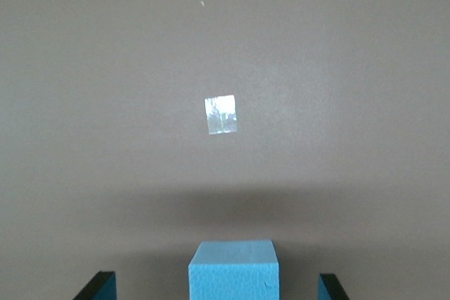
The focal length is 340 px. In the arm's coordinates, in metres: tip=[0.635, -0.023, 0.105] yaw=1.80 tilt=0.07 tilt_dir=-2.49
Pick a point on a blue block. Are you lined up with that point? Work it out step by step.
Blue block: pixel (233, 274)
Where the gripper would land: (231, 222)
Gap right in the image ≈ 0.004 m
Gap up in the image ≈ -0.017 m
Image right, in the arm's axes = (cos(yaw), sin(yaw)) = (cos(1.80), sin(1.80)) = (-0.227, 0.974)
Image up, in the arm's axes = (-sin(yaw), cos(yaw)) = (-0.974, -0.227)
Move = gap right × image right + gap up × image up = 0.004 × (-0.227, 0.974) + (-0.017) × (-0.974, -0.227) = (0.016, 0.008) m
Target = tip + move = (0.635, -0.023) + (0.016, 0.008) = (0.651, -0.015) m
Length of the move = √(0.016² + 0.008²) = 0.018 m
Lined up (within 0.02 m)? 0.018 < 0.02, so yes
